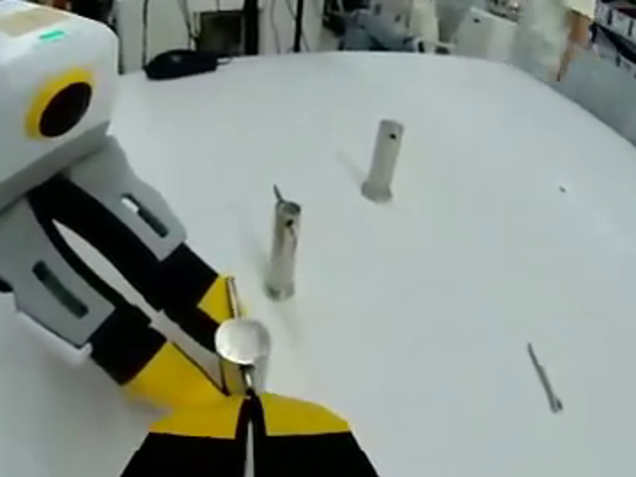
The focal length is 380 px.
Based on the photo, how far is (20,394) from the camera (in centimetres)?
13.9

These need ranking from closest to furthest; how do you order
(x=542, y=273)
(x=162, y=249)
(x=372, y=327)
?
(x=162, y=249), (x=372, y=327), (x=542, y=273)

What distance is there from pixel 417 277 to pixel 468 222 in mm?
91

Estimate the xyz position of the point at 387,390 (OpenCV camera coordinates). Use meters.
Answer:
(0.039, 0.079, 0.186)

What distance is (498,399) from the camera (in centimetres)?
18.6

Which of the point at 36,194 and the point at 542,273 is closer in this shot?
the point at 36,194

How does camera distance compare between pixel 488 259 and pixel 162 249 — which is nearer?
pixel 162 249

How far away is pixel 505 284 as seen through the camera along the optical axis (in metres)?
0.257

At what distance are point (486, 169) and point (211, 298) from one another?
345 millimetres

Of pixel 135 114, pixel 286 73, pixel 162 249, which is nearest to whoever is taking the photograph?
pixel 162 249

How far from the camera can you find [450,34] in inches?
85.09

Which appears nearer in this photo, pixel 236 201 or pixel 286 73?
pixel 236 201

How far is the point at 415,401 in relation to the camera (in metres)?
0.183

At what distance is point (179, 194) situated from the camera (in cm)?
28.2

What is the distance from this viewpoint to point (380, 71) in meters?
0.598

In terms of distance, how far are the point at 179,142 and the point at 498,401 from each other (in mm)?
344

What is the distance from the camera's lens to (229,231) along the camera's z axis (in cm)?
25.8

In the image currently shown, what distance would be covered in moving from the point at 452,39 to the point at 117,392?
8.590 ft

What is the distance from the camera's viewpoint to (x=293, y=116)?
0.413 m

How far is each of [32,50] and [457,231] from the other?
29.8 cm

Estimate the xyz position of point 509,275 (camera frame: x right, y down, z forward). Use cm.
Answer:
(15.0, 2.9, 26.5)

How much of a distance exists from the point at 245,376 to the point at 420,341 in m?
0.125

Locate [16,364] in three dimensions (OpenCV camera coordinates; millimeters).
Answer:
(-163, 74, 150)
